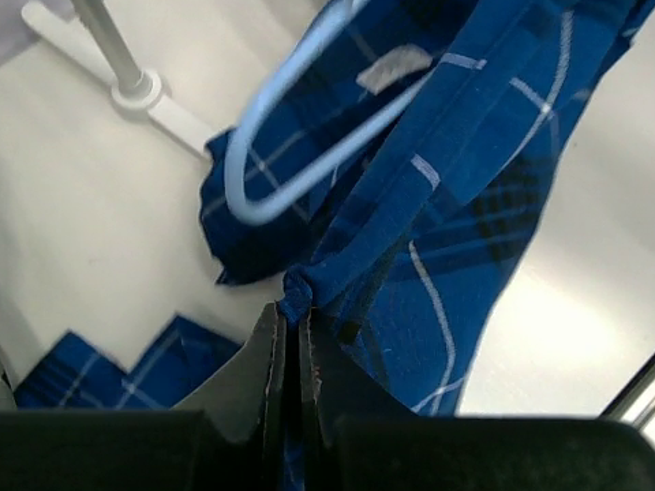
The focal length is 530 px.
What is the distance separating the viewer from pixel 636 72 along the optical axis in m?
0.612

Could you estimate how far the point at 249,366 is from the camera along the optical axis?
9.8cm

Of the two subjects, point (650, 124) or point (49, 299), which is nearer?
point (49, 299)

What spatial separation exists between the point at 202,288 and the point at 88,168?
0.620ft

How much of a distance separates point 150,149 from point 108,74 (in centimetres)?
9.8

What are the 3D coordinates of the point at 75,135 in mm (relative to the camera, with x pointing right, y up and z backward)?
(-276, 121, -570)

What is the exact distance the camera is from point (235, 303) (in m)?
0.506

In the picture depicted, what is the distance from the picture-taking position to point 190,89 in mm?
594

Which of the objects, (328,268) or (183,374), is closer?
(328,268)

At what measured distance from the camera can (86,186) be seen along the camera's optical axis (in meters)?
0.549

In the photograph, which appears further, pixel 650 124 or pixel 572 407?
pixel 650 124

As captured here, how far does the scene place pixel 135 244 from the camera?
20.71 inches

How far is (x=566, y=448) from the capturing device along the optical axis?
1.33 inches

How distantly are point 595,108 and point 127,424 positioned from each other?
658 millimetres

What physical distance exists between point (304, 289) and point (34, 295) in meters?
0.462

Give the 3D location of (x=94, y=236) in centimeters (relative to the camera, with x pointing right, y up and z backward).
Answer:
(-23.6, 0.9, -52.8)

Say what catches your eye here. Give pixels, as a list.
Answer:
- blue shirt (466, 192)

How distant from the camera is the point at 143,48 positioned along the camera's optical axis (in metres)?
0.614
